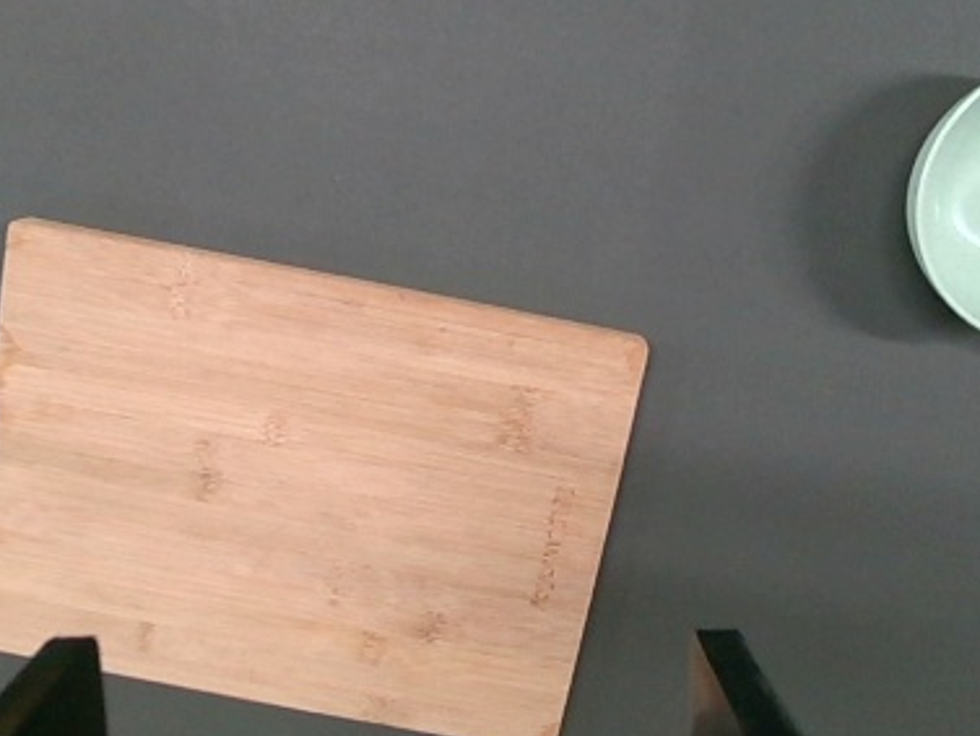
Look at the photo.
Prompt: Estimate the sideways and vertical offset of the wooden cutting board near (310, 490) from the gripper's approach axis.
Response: 72 millimetres left, 60 millimetres down

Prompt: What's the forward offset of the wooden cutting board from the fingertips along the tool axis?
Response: 362 millimetres

